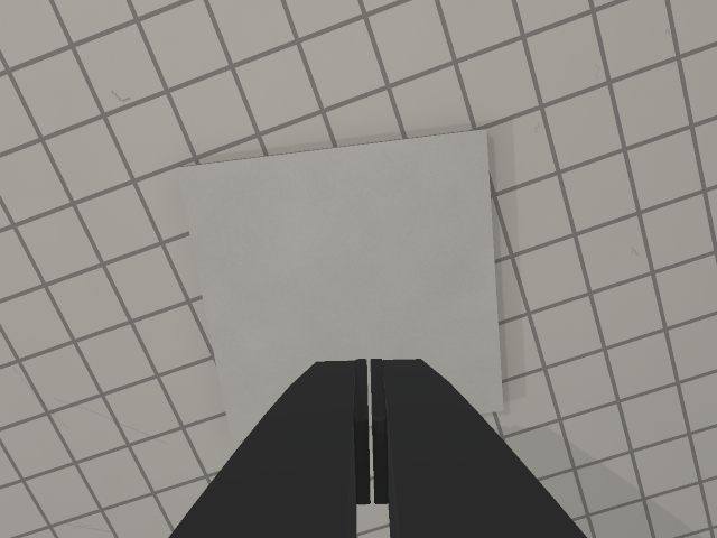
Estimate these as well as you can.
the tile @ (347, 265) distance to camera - 17 centimetres
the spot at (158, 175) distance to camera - 17 centimetres
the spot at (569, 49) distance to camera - 16 centimetres
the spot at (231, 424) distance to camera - 18 centimetres
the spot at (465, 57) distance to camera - 16 centimetres
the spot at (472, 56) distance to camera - 16 centimetres
